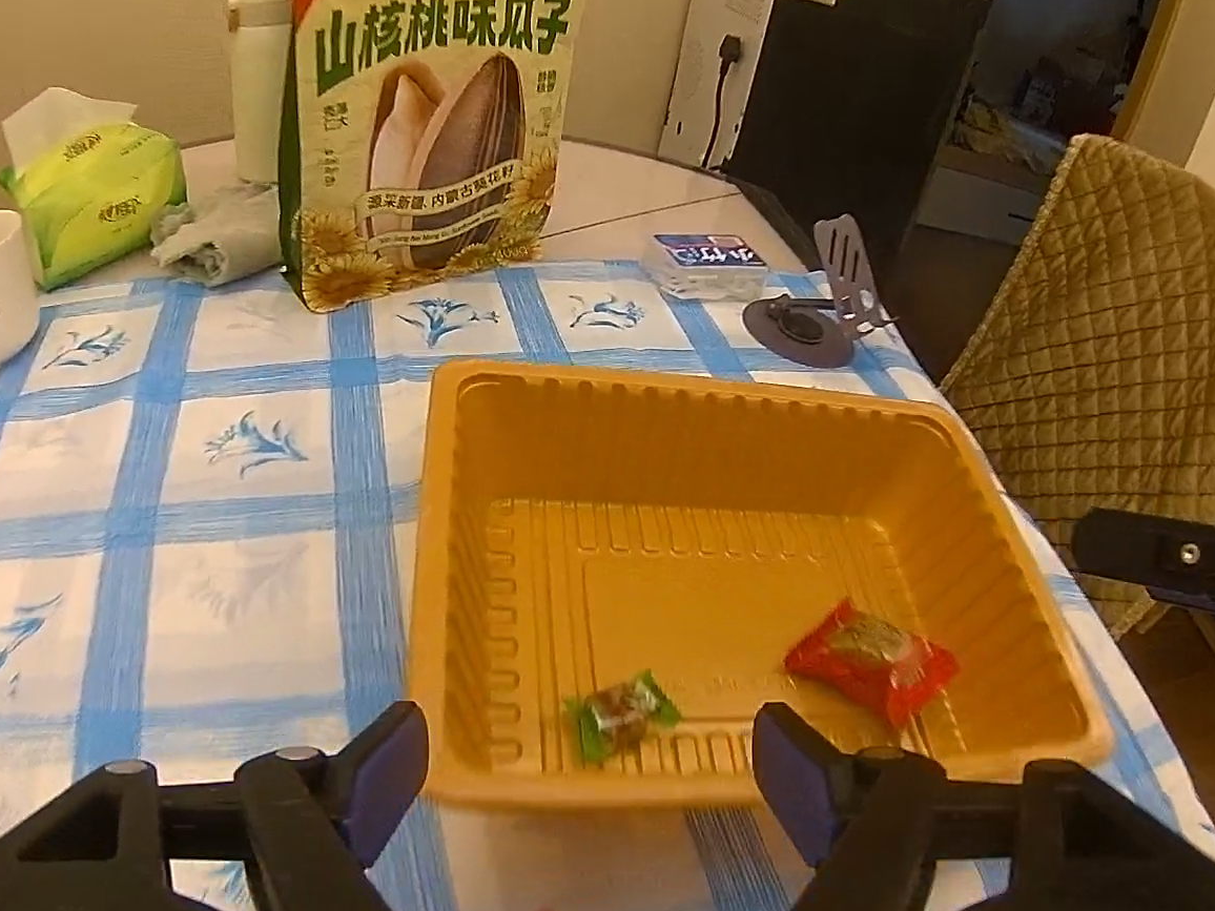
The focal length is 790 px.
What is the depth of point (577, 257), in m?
0.579
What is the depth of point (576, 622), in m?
0.346
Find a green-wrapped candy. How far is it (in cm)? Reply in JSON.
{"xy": [620, 710], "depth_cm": 29.9}
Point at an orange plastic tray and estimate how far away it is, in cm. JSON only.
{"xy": [718, 419], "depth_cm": 37.9}
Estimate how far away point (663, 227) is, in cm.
64.7
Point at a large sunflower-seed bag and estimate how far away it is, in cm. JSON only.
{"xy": [434, 115], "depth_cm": 42.6}
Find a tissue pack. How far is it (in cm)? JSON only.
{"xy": [93, 199], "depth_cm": 45.0}
